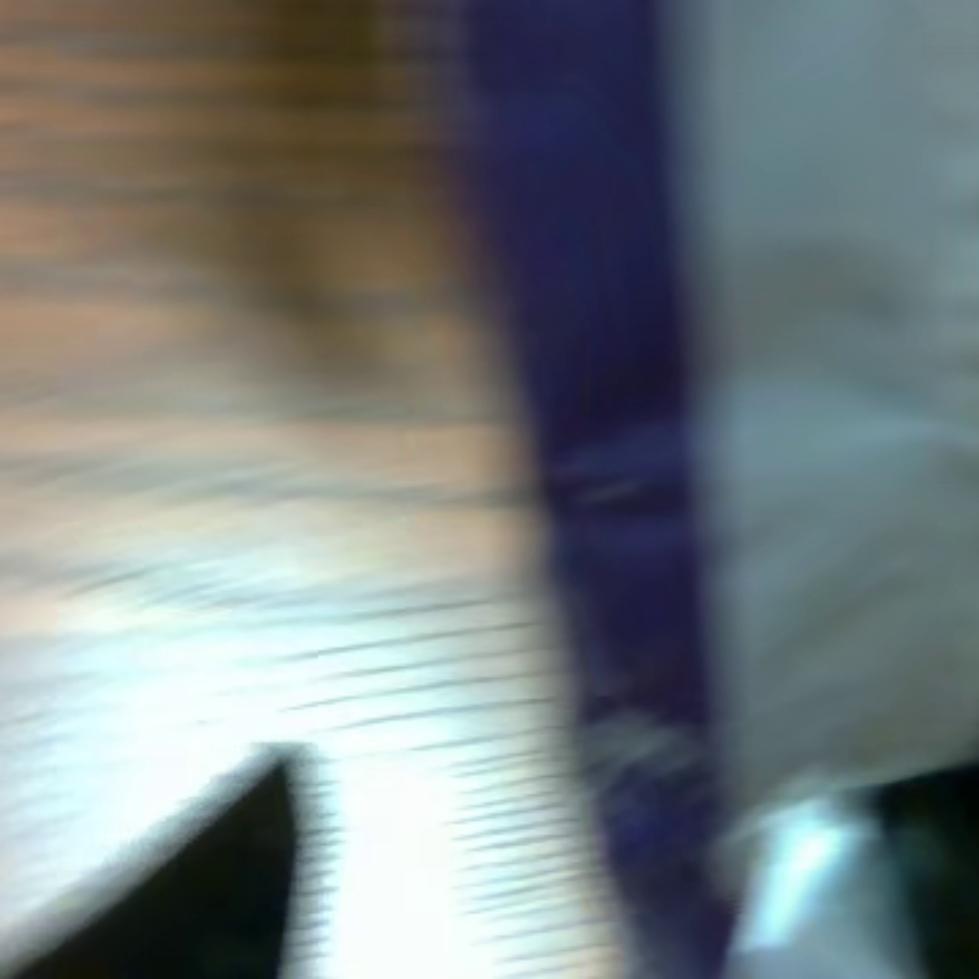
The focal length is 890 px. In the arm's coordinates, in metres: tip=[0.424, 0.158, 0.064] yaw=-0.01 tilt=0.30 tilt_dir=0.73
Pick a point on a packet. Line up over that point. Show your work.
Packet: at (879, 409)
Where the gripper would land: (484, 581)
Offset right in the image ≈ 0.077 m
Offset up in the image ≈ 0.031 m
Image right, in the arm's axes = (cos(yaw), sin(yaw)) = (cos(-0.01), sin(-0.01)) = (1.000, -0.010)
Image up, in the arm's axes = (-sin(yaw), cos(yaw)) = (0.010, 1.000)
Move = offset right × image right + offset up × image up = 0.077 × (1.000, -0.010) + 0.031 × (0.010, 1.000) = (0.077, 0.030) m
Goal = tip + move = (0.424, 0.158) + (0.077, 0.030) = (0.501, 0.188) m
Length of the move = √(0.077² + 0.030²) = 0.083 m
Already lined up (within 0.02 m)? 0.083 ≥ 0.02, so no
